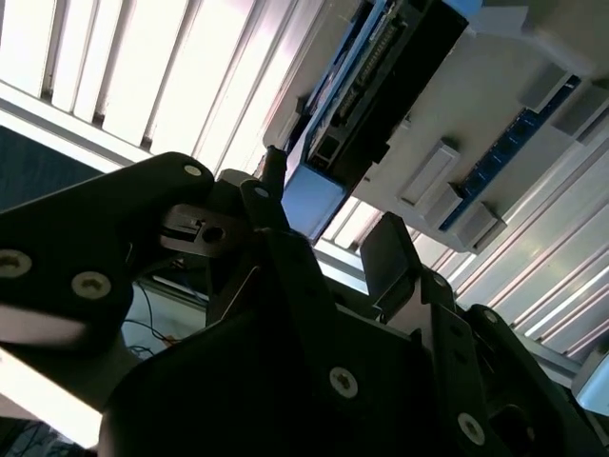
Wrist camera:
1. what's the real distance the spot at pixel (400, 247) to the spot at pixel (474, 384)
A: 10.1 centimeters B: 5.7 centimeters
B: 5.7 centimeters
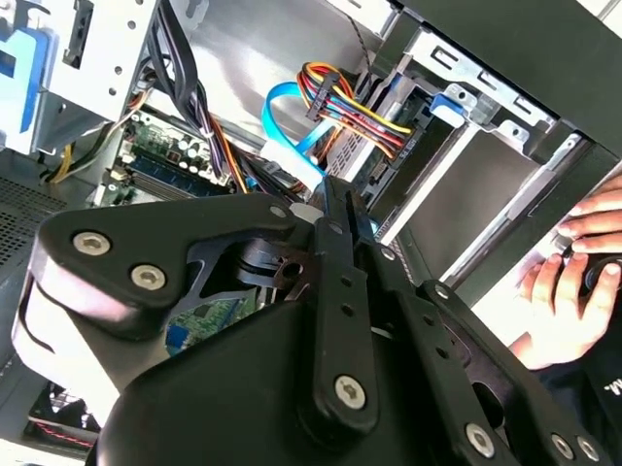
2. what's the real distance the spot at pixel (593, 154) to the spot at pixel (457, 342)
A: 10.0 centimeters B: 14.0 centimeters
B: 14.0 centimeters
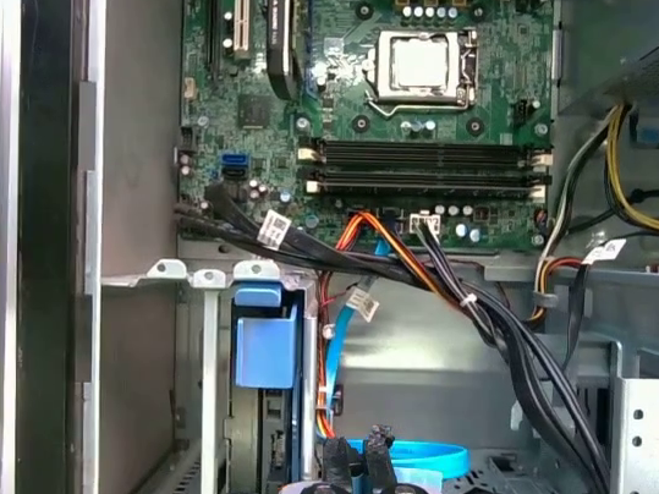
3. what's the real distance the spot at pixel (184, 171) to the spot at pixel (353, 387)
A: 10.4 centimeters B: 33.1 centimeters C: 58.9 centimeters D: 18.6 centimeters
D: 18.6 centimeters
